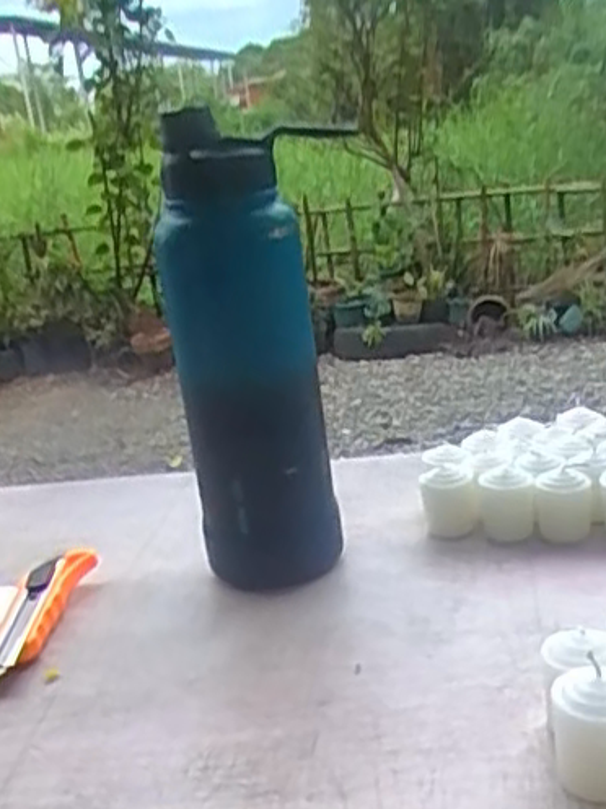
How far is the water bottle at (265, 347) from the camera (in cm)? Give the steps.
Edges: (256, 138), (244, 590)
Actual size ≈ 28.5 cm
Apparent size = sqrt((256 - 244)^2 + (590 - 138)^2) = 452 px
Focal length ≈ 940 px
Depth = focal length * actual size / apparent size = 940 * 28.5 / 452 = 59.3 cm
